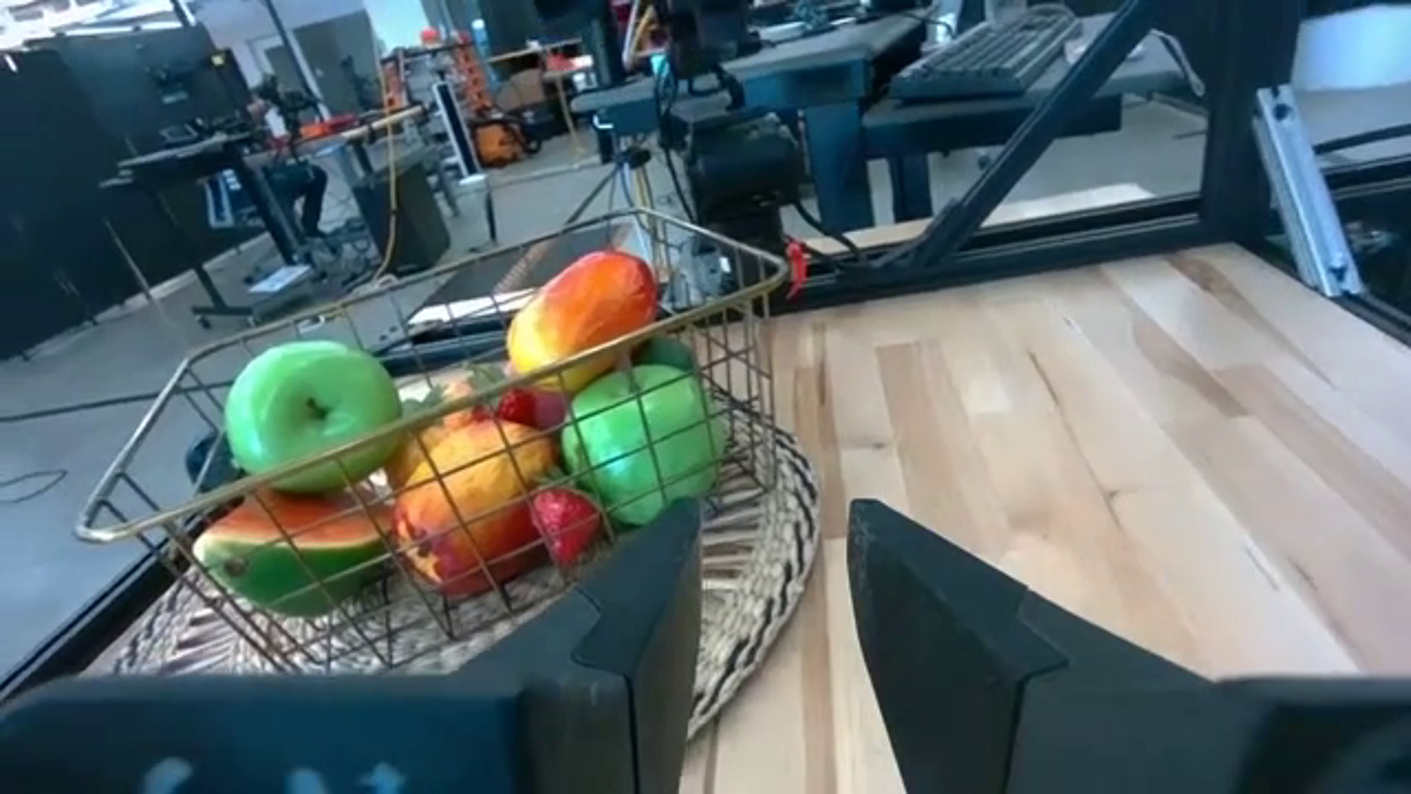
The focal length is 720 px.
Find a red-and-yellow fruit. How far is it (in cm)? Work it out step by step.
Pixel: (492, 508)
Edge pixels: (460, 594), (483, 421)
Size in the image = sqrt((483 - 460)^2 + (594 - 421)^2) = 175 px
True size: about 8.5 cm
Depth = focal length * true size / size in the image = 720 * 8.5 / 175 = 35.0 cm
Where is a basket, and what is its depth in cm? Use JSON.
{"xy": [444, 548], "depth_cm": 32.7}
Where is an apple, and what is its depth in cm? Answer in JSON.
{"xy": [311, 398], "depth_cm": 35.0}
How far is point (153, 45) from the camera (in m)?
3.71
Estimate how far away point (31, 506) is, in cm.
262.6
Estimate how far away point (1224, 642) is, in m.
0.26
